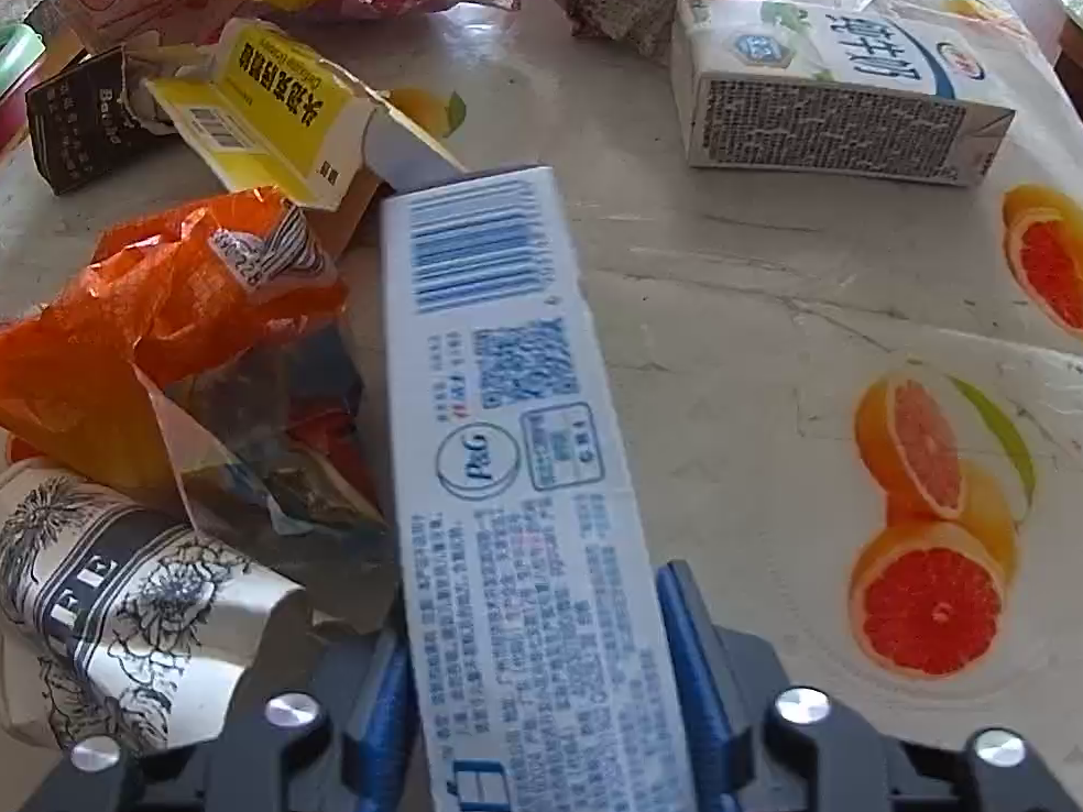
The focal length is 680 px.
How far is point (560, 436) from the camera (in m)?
0.105
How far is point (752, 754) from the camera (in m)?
0.071
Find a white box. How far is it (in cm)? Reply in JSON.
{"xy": [555, 745], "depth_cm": 8.2}
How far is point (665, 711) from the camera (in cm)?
8.4
